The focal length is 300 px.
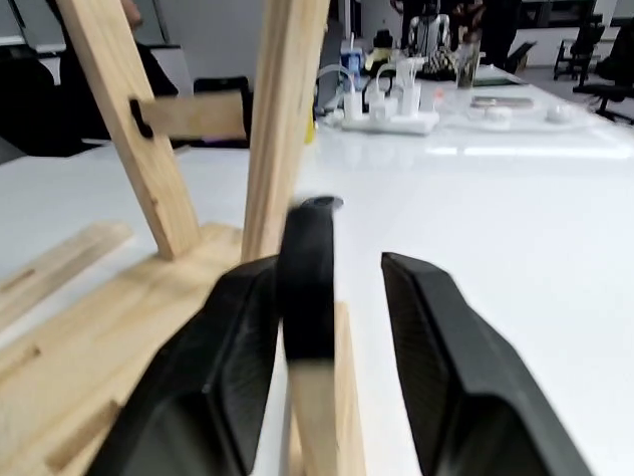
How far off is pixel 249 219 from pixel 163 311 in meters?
0.092

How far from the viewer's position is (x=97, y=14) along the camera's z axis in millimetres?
211

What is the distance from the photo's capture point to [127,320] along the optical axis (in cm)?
21.1

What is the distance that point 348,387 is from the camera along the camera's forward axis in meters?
0.170

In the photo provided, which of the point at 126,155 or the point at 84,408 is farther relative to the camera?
the point at 126,155

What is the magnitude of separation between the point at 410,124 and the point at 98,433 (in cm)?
70.3

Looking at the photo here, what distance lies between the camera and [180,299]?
226 millimetres

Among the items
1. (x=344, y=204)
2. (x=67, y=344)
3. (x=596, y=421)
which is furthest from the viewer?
(x=344, y=204)

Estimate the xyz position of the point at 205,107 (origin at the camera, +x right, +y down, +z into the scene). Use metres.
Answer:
(-0.072, -0.083, 0.201)

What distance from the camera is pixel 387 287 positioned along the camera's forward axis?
0.316 feet

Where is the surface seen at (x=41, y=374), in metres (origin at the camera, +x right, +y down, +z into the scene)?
(-0.164, 0.081, 0.179)

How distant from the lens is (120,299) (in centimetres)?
23.1

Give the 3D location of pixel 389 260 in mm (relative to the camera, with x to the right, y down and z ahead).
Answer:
(23, 7, 96)

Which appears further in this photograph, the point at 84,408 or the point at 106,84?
the point at 106,84

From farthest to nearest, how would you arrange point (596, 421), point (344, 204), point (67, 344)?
point (344, 204) > point (67, 344) > point (596, 421)

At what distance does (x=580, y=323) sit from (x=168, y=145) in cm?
33.6

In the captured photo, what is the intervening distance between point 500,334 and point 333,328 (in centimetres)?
3.6

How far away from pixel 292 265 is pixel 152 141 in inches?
8.92

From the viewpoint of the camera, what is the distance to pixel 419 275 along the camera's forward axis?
3.04 inches

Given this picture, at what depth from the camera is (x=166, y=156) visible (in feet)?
0.836

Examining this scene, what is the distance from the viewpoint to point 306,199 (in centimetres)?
42.1

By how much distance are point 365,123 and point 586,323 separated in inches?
24.41

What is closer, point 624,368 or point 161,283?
point 624,368
